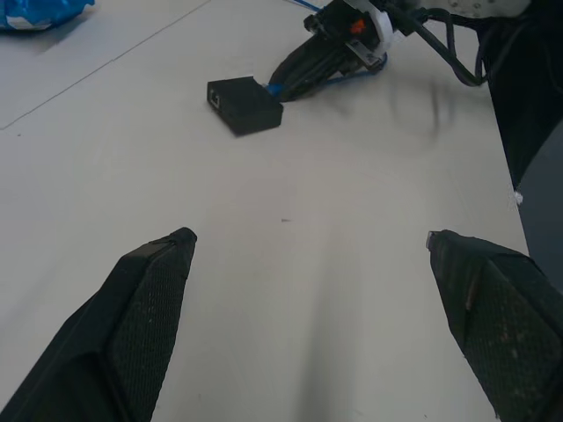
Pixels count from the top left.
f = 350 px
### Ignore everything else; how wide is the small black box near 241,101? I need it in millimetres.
It's about 52 millimetres across.

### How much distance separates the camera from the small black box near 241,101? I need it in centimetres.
It's about 27.6 centimetres away.

